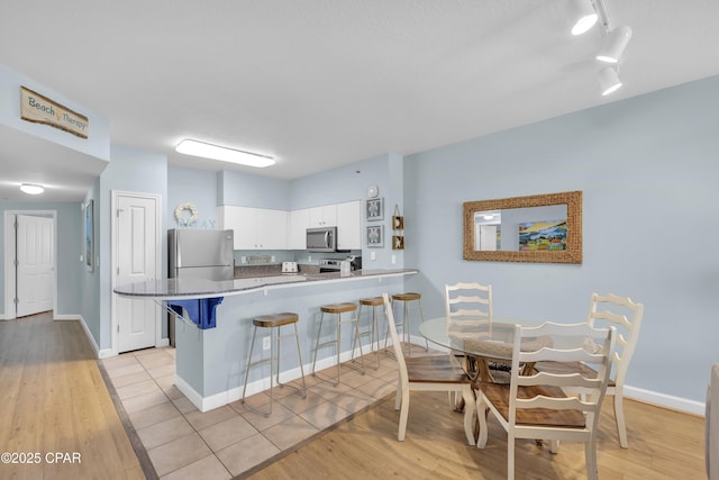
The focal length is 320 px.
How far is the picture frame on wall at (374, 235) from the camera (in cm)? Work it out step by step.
Opposite edges: (374, 225), (374, 248)
Real span ~ 31.8 cm
Span in the image = 248 - 225 = 23 px
Depth = focal length * real span / span in the image = 320 * 31.8 / 23 = 442.4 cm
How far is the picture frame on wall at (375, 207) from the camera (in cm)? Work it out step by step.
Opposite edges: (374, 197), (374, 221)
Real span ~ 31.9 cm
Span in the image = 221 - 197 = 24 px
Depth = focal length * real span / span in the image = 320 * 31.9 / 24 = 425.3 cm
